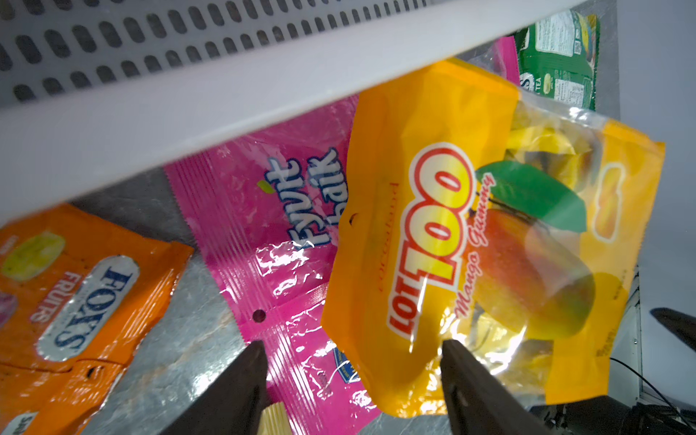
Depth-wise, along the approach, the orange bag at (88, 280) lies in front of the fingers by 0.7 inches.
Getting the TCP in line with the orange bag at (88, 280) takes 4.3 inches left and 0.8 inches up.
